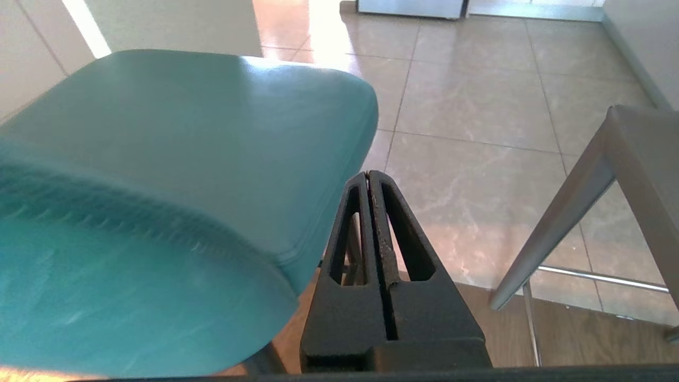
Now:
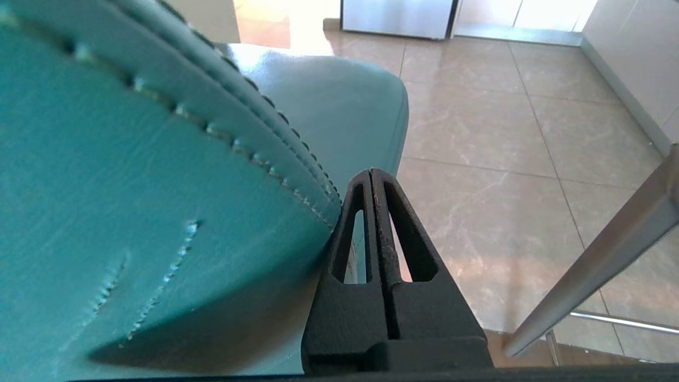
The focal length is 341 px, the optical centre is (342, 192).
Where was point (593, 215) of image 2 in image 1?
hidden
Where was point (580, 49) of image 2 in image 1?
[600, 24]
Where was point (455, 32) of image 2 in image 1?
[470, 10]
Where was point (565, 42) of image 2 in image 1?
[585, 18]
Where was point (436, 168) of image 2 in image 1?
[441, 144]
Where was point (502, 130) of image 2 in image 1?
[509, 108]
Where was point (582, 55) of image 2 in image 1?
[602, 31]
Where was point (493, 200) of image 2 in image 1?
[493, 173]
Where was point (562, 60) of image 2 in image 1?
[580, 36]
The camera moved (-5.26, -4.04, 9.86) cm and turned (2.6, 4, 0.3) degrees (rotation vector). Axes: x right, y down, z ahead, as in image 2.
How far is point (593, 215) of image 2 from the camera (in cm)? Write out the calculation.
Match in image 1: hidden, so can't triangulate
Depth by eye ≈ 106.6 cm
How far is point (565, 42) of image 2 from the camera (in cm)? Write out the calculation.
Match in image 1: (585, 18)
Lens distortion: small
Corrected for the turn = (585, 18) rotated by (-2.6, -4, -0.3) degrees = (545, 43)
Shift in x = 545 - 565 = -20 px
Pixels from centre = 545 - 342 = 203 px
Depth = (focal length * move right - pixels from centre * move ahead) / shift = (341 * (-5.26) - 203 * 9.86) / (-20) = (-1793.66 - 2001.58) / (-20) = -3795.24 / (-20) = 189.8 cm
